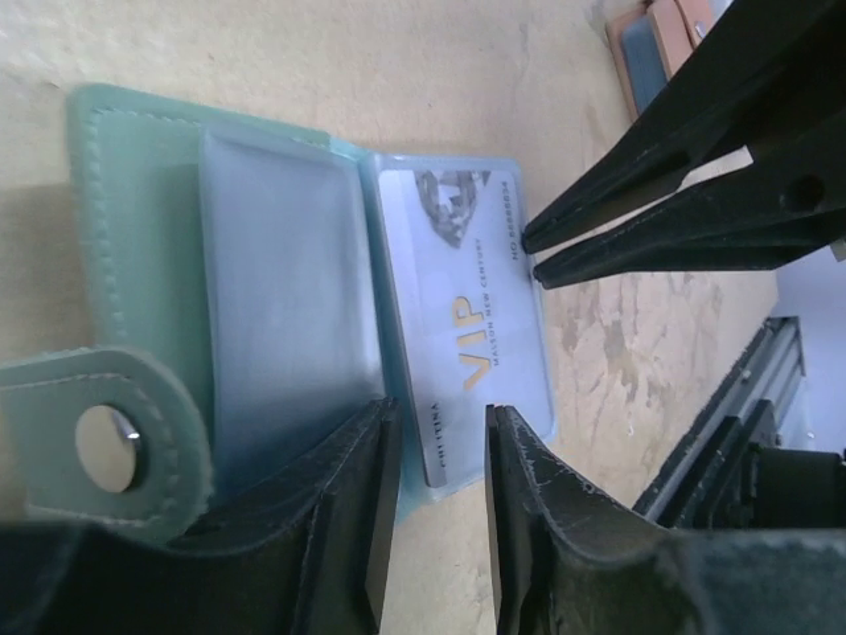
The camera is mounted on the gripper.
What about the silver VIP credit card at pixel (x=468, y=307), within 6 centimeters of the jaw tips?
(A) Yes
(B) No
A
